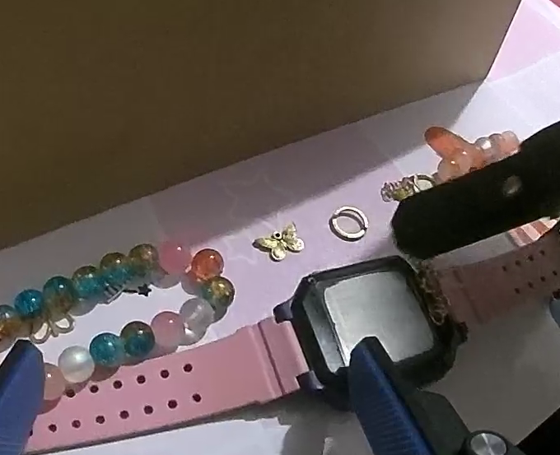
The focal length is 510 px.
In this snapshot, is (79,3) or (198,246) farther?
(198,246)

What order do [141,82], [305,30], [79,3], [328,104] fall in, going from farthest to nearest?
1. [328,104]
2. [305,30]
3. [141,82]
4. [79,3]

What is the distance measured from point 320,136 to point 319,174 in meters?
0.021

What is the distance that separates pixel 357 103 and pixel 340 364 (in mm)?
112

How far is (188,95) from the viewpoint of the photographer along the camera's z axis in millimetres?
142

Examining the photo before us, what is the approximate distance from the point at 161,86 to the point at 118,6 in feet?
0.102

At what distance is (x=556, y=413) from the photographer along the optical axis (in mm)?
145

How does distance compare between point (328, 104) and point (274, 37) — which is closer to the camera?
point (274, 37)

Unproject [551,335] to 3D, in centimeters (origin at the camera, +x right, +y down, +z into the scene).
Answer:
(9.9, 3.8, 16.1)

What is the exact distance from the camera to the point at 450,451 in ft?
0.258

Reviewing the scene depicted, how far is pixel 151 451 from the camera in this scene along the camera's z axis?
0.118 m

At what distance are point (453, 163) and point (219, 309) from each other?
11.5 centimetres

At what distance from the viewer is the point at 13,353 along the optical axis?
4.00 inches

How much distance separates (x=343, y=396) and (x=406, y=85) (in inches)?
5.46

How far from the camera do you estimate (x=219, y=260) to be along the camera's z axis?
0.152 m

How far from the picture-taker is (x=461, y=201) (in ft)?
0.404

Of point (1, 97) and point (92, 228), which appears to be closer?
point (1, 97)

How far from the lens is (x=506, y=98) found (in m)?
0.244

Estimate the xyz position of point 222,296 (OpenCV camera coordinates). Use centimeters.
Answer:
(-1.6, 2.0, 14.7)

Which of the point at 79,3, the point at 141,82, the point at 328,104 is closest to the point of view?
the point at 79,3

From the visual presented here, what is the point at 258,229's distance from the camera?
166 millimetres

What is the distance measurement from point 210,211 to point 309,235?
0.111ft

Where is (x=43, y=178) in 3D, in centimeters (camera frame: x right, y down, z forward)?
(-6.7, -1.4, 13.3)
